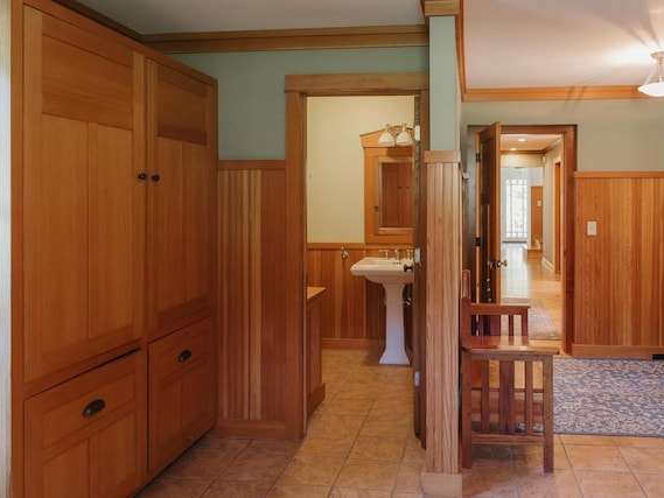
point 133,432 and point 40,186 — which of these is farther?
point 133,432

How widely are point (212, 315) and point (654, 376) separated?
346 cm

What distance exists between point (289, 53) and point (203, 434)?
2.11 metres

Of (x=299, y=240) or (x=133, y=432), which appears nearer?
(x=133, y=432)

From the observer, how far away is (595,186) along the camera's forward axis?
556 cm

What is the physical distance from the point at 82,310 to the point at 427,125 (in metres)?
1.95

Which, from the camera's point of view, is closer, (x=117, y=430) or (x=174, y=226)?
(x=117, y=430)

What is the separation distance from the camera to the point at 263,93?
3553 millimetres

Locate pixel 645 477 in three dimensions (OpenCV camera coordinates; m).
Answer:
(1.47, 1.07, 3.07)

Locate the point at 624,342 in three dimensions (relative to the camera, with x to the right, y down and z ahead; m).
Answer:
(2.48, 0.79, 5.55)

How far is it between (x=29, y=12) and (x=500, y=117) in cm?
432

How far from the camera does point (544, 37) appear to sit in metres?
3.96

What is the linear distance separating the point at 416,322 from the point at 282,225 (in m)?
0.89

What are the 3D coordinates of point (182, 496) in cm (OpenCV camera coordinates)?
(-66, 109, 285)

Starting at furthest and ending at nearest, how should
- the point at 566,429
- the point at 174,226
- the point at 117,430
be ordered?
the point at 566,429 > the point at 174,226 > the point at 117,430

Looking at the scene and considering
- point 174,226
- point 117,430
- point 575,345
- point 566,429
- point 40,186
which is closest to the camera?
point 40,186

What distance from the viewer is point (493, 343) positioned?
3.20 meters

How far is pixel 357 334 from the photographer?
19.2 ft

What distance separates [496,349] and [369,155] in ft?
10.2

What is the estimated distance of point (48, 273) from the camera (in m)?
2.14

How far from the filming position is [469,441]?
10.2ft

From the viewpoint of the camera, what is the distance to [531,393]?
3199 millimetres

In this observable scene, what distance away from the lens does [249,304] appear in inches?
141
